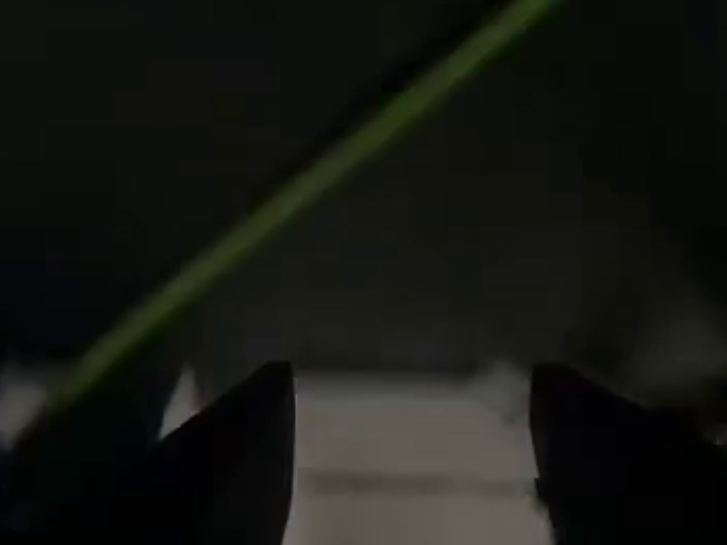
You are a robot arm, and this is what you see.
depth check: the green stalk at pixel (309, 185) vs point (195, 271), which is farther
Options: point (195, 271) | the green stalk at pixel (309, 185)
point (195, 271)
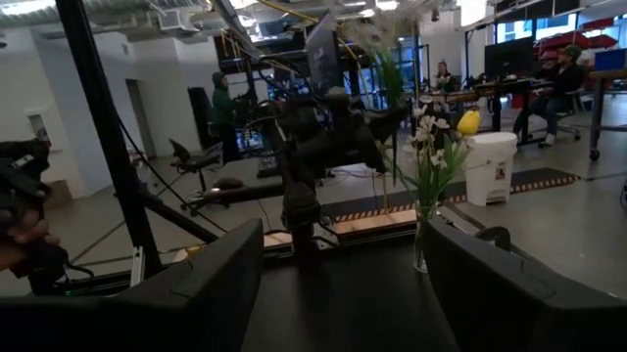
depth check: point (84, 177) vs the yellow tulip at pixel (468, 122), which is farther
Options: the yellow tulip at pixel (468, 122) | point (84, 177)
point (84, 177)
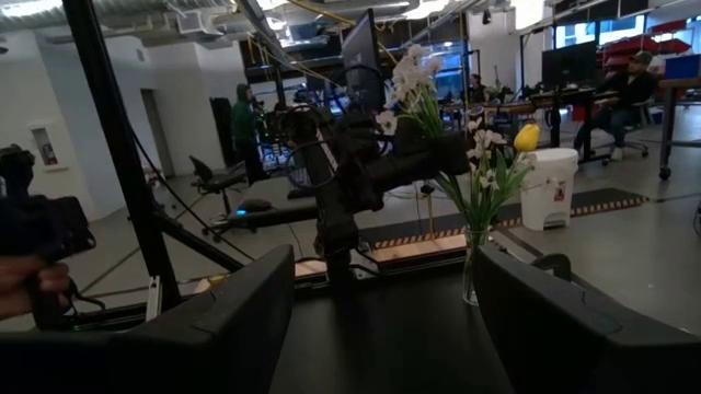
depth check: point (317, 291) vs point (65, 74), which is farther
Options: point (65, 74) | point (317, 291)
point (65, 74)
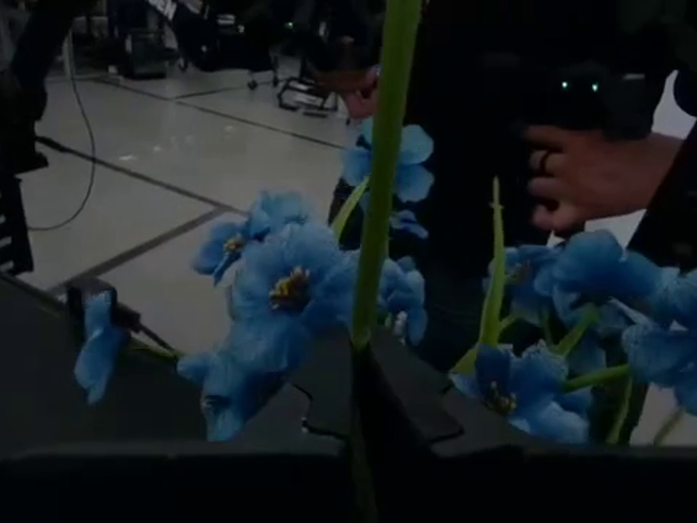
depth check: point (159, 175) vs point (128, 22), which is farther
Options: point (128, 22) | point (159, 175)
point (128, 22)
